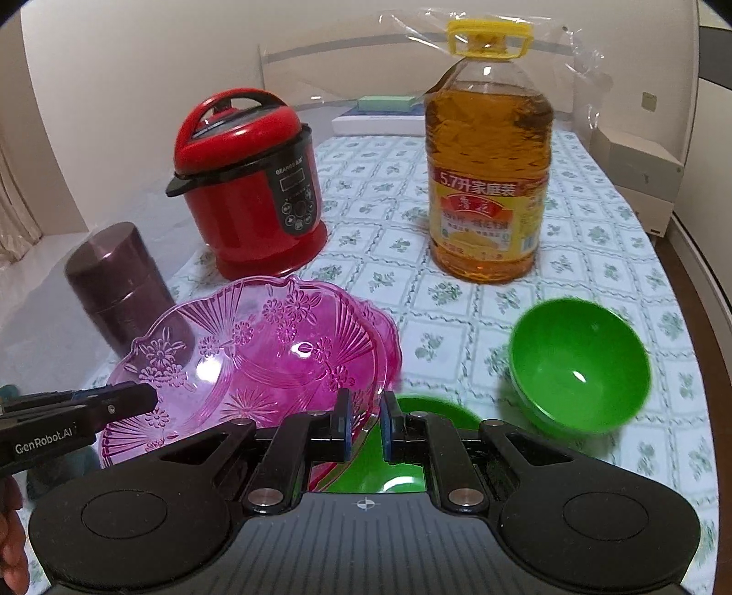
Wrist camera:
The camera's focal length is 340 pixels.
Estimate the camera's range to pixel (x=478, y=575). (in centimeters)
4 cm
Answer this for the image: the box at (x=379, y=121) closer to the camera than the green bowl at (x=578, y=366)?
no
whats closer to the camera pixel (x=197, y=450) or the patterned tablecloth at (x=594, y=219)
pixel (x=197, y=450)
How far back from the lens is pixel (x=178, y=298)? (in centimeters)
51 cm
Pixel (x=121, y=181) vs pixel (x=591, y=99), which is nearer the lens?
pixel (x=121, y=181)
